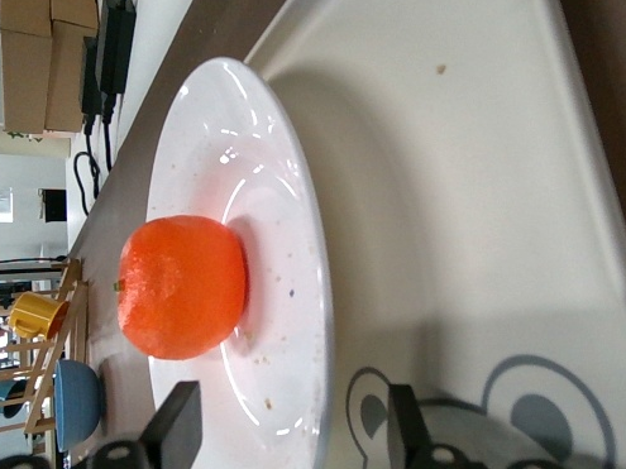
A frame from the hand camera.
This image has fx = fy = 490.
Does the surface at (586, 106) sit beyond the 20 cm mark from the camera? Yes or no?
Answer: No
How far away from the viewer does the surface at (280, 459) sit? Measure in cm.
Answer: 22.8 cm
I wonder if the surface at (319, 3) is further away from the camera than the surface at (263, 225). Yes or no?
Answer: No
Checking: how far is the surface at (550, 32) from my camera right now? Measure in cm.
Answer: 11.3 cm
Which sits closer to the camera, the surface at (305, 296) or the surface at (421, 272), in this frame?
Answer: The surface at (421, 272)
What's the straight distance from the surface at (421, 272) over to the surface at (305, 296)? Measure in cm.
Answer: 6.9 cm
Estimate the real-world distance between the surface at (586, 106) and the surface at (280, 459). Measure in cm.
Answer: 19.5 cm
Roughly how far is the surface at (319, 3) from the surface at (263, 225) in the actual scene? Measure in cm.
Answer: 10.5 cm
